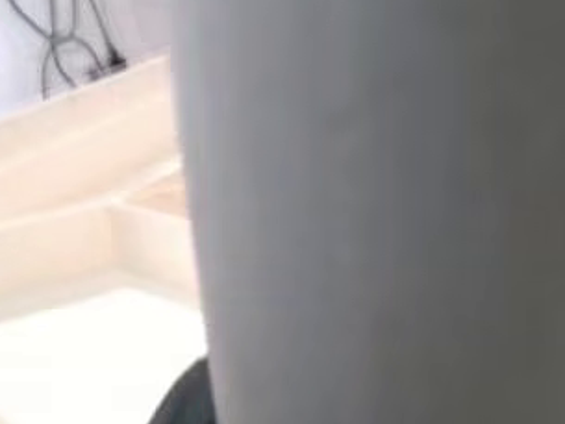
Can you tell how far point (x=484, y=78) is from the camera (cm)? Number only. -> 4.3
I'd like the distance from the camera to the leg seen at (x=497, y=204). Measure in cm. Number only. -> 4.5
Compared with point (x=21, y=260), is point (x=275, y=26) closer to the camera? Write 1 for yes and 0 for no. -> 1
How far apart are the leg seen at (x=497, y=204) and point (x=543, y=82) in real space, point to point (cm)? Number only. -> 0.8
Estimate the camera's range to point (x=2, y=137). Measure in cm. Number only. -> 35.9
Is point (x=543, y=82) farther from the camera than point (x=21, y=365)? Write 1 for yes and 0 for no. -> 0
